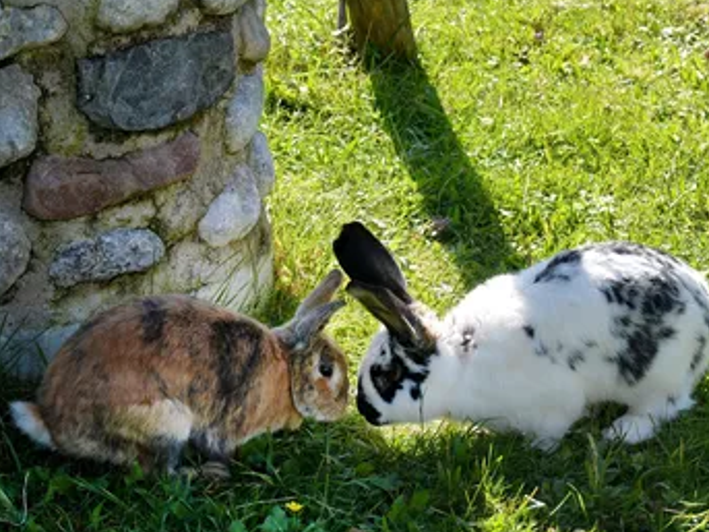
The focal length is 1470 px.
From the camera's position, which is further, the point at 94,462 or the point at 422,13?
the point at 422,13

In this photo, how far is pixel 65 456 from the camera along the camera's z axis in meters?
4.02

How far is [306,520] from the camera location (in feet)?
13.0

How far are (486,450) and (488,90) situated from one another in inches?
101

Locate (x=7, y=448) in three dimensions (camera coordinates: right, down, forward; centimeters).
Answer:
(-95, 50, 408)

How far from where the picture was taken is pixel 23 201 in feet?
13.6

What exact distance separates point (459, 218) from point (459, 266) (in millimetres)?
312

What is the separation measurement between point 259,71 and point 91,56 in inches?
30.6

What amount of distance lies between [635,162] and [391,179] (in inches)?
38.8

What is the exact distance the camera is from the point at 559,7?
733 cm

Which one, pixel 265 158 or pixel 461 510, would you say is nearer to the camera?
pixel 461 510

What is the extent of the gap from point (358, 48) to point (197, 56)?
2597 mm

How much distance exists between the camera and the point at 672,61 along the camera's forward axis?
674cm

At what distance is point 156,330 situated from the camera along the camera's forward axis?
3.97 meters

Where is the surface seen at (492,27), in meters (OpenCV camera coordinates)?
(0.67, -1.16, 7.13)

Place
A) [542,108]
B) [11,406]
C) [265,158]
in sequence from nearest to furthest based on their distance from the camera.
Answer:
1. [11,406]
2. [265,158]
3. [542,108]

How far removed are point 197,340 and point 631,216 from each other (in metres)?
2.13

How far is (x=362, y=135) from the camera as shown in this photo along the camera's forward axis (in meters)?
6.20

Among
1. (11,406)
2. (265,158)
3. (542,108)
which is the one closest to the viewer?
(11,406)

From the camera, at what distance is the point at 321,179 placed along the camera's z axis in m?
5.83

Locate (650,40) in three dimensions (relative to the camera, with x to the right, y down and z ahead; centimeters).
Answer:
(142, -108, 700)

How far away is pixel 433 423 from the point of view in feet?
14.9
